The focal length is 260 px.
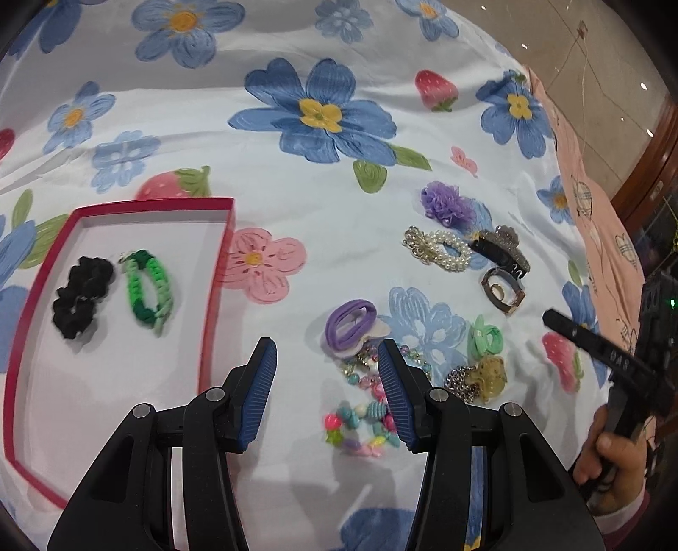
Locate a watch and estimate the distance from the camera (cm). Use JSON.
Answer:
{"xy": [502, 293], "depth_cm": 27.3}

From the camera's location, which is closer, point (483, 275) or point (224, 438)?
point (224, 438)

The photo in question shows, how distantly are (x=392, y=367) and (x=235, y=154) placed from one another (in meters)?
0.298

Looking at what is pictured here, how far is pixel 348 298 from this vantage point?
8.70 inches

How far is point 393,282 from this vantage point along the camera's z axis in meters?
0.240

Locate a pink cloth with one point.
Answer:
(593, 191)

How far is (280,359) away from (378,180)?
9.96 inches

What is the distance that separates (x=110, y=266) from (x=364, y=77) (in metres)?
0.503

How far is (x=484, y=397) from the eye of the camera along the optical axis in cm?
17.9

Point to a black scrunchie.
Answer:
(83, 295)

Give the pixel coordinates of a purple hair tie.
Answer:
(350, 322)

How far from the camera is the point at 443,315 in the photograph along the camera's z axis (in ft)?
0.764

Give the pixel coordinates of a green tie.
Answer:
(485, 339)

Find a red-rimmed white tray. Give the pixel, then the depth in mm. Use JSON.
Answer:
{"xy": [216, 271], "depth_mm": 182}

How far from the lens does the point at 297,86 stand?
0.358 metres

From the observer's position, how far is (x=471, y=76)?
396 millimetres

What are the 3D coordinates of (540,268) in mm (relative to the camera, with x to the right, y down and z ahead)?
(371, -17, 343)

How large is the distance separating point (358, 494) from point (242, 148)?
0.369 m

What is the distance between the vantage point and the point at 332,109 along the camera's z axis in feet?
1.237

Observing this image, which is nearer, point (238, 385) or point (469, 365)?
point (238, 385)

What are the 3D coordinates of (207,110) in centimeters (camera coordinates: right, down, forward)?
(-17.8, -25.1, 30.2)

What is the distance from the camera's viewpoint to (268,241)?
23.5 cm

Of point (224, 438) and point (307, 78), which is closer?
point (224, 438)
